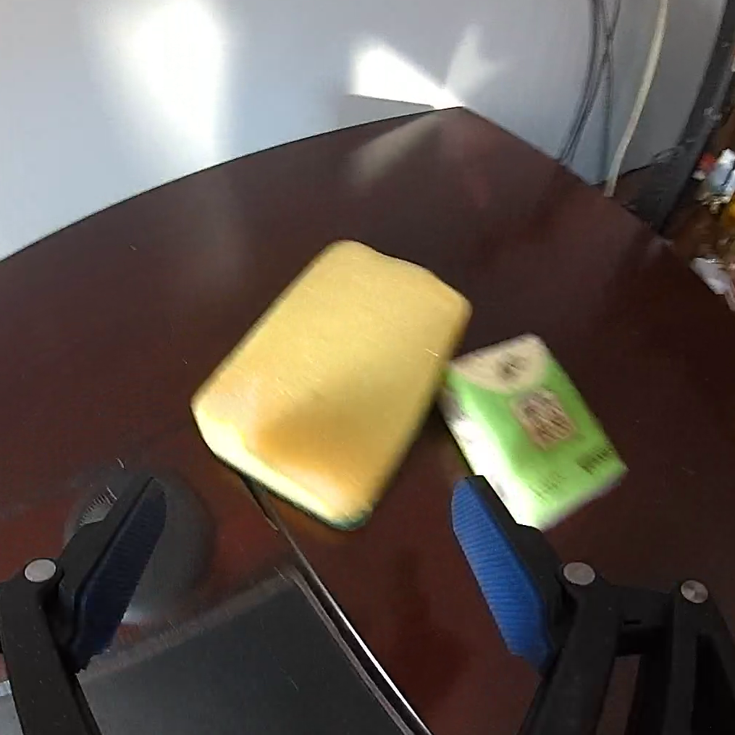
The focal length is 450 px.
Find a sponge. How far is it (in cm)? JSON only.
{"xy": [316, 405], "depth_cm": 14.8}
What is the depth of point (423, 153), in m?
0.314
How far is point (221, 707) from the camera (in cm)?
11.3
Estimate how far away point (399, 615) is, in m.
0.133
